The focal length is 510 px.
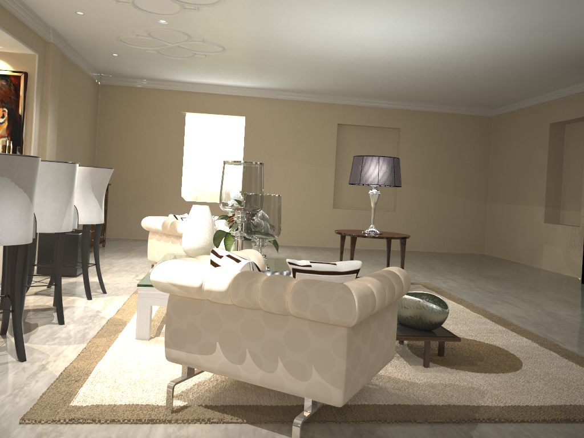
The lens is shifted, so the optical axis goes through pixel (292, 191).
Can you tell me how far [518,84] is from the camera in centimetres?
641

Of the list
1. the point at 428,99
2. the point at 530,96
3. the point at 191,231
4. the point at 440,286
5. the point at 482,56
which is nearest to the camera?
the point at 191,231

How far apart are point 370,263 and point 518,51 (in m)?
2.90

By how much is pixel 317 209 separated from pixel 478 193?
268 cm

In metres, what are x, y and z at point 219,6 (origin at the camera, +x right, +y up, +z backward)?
(-0.62, 1.57, -4.28)

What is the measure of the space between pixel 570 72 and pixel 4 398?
20.0ft

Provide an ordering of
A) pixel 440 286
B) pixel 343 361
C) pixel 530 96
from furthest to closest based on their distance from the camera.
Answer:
pixel 530 96, pixel 440 286, pixel 343 361

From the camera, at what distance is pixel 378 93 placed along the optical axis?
749 centimetres

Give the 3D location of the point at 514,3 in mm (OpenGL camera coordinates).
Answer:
(1689, 1436, -3840)

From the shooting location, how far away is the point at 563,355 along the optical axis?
2.83 meters

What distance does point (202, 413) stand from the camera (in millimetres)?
1841

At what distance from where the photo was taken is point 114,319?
301 centimetres

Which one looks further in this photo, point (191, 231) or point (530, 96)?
point (530, 96)

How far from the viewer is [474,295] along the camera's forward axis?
456 centimetres

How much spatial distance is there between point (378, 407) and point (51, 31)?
16.4 feet

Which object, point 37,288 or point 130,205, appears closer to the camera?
point 37,288

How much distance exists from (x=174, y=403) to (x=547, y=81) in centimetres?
599

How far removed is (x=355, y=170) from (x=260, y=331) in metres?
2.86

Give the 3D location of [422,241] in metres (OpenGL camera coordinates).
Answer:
(2.10, -0.80, -8.10)

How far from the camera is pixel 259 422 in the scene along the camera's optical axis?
5.97 ft

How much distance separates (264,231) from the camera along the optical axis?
300 centimetres

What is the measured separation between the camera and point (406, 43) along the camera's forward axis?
5002 mm

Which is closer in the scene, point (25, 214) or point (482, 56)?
point (25, 214)
